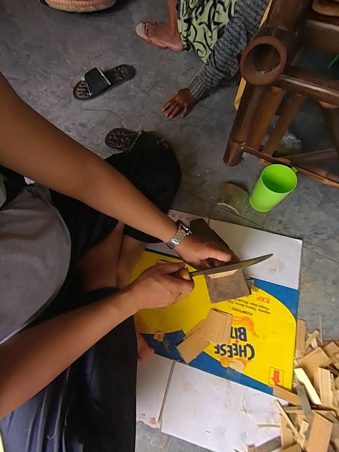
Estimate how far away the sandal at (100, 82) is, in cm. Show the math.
Edge pixels: (74, 97), (132, 66)
True span ~ 27.8 cm
Apparent span = sqrt((132 - 74)**2 + (97 - 66)**2) = 66 px
Focal length ~ 200 px
Depth = focal length * true span / apparent span = 200 * 27.8 / 66 = 84.2 cm
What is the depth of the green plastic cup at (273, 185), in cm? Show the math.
Edge pixels: (285, 165), (261, 212)
True span ~ 15.2 cm
Apparent span = sqrt((285 - 261)**2 + (212 - 165)**2) = 53 px
Depth = focal length * true span / apparent span = 200 * 15.2 / 53 = 57.4 cm
